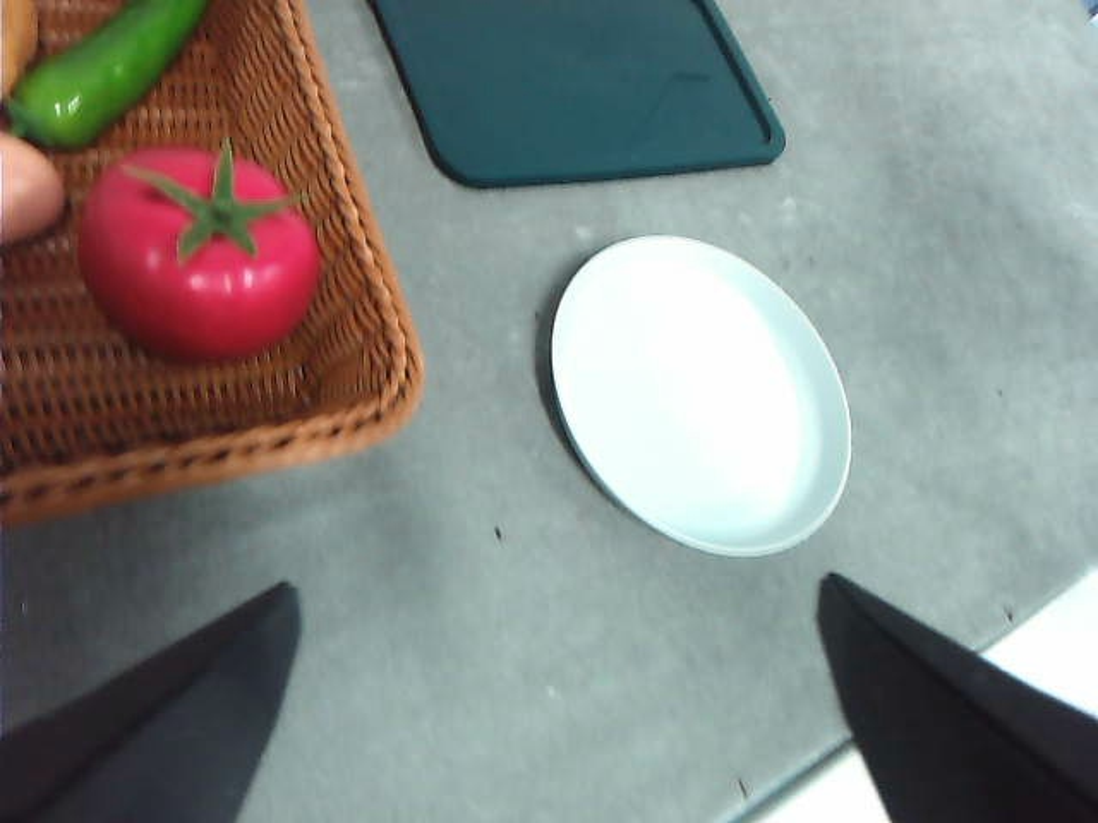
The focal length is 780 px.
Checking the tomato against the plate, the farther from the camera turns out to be the plate.
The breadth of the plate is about 189 millimetres.
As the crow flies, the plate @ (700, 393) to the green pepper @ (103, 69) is 320 millimetres.
